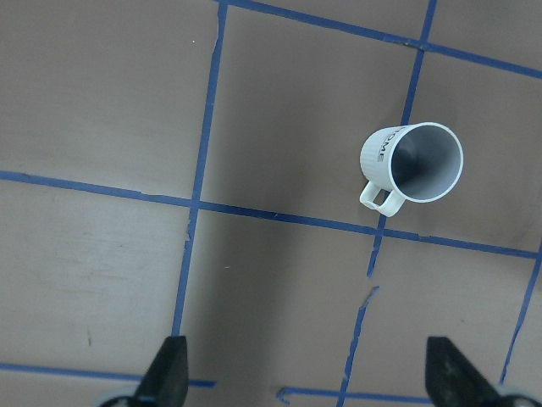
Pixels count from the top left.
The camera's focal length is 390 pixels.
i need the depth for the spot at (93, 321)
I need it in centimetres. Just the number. 49
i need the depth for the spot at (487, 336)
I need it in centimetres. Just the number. 57
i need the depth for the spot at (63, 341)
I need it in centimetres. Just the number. 49
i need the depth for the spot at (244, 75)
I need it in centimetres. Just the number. 46
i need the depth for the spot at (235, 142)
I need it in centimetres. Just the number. 47
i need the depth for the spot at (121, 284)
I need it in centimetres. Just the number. 48
